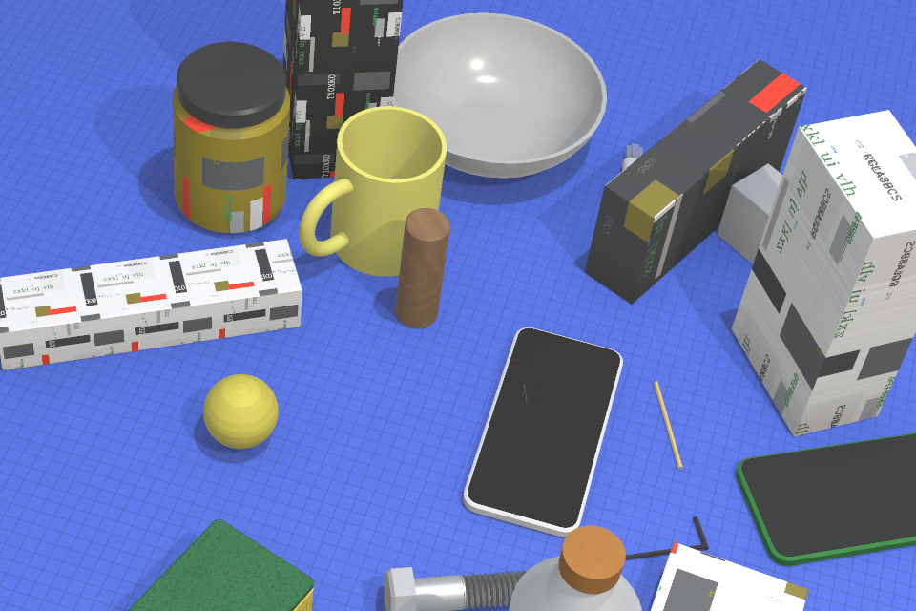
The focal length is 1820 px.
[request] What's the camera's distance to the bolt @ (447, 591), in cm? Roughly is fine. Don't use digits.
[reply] One hundred one centimetres.
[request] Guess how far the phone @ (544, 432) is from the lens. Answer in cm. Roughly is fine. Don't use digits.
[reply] One hundred eleven centimetres.
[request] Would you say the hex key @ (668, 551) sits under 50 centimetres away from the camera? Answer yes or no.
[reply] No.
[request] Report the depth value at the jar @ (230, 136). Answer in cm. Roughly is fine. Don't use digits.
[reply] One hundred thirteen centimetres.
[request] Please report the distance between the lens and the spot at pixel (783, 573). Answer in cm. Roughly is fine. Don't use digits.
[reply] One hundred seven centimetres.
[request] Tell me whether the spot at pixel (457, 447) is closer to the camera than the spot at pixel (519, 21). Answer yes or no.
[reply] Yes.
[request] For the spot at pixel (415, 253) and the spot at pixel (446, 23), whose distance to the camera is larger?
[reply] The spot at pixel (446, 23).
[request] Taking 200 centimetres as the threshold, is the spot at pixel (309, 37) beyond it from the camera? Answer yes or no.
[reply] No.
